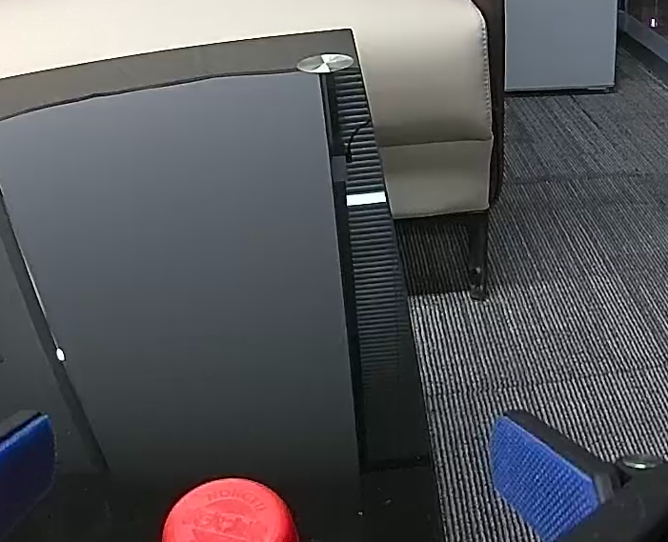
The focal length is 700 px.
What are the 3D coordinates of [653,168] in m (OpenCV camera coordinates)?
(0.636, -0.199, 1.294)

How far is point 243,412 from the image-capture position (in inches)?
8.40

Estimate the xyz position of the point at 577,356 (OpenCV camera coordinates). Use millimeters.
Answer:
(327, 115, 902)

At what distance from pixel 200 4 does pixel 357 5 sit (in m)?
0.211

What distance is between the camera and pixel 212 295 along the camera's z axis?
0.266 meters

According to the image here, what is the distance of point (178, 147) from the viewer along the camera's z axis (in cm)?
39.0

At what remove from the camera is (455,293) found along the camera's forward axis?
3.395ft

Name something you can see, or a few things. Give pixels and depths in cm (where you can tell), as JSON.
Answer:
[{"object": "black glass table", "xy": [185, 242]}, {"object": "cap", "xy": [230, 539], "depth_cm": 15.0}]

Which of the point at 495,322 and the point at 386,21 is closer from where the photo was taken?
the point at 386,21

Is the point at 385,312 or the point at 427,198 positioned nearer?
the point at 385,312

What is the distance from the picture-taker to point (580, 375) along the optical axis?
0.874 m

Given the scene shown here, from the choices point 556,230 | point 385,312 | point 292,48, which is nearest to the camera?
point 385,312

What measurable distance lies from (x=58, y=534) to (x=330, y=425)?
8.6cm

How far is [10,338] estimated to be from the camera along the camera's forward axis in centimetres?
25.3

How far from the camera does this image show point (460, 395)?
0.870 m

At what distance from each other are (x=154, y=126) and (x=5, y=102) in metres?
0.185

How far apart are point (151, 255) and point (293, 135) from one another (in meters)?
0.127

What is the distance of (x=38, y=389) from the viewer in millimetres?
229
